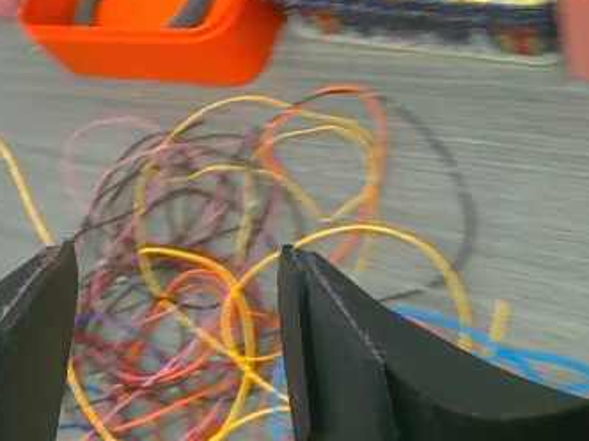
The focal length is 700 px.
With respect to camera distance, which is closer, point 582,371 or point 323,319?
point 323,319

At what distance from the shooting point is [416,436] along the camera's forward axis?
0.234 feet

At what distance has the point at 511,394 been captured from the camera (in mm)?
77

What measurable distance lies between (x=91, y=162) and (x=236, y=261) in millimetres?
147

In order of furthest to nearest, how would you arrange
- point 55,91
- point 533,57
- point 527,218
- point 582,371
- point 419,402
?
point 55,91 > point 533,57 > point 527,218 > point 582,371 > point 419,402

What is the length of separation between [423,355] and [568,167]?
0.289 metres

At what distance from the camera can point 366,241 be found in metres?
0.375

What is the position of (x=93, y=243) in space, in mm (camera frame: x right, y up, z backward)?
(-131, -15, -442)

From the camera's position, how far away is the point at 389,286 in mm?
362

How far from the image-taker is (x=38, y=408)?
0.368 feet

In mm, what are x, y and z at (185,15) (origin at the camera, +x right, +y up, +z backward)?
(-77, 146, -482)

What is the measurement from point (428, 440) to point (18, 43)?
573 millimetres

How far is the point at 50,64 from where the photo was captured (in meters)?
0.530

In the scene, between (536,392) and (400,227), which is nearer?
(536,392)

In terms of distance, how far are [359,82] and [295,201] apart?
3.22 inches

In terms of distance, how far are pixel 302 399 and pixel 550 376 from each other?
22.0cm

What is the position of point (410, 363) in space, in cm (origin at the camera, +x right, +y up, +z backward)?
(1.4, -1.7, -8.8)

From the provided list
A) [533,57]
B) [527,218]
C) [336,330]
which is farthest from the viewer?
[533,57]

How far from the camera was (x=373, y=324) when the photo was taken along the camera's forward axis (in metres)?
0.102

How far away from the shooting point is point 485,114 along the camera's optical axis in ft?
1.247

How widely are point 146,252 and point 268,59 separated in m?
0.147

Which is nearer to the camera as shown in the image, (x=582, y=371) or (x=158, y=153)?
(x=582, y=371)

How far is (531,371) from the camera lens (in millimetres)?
324
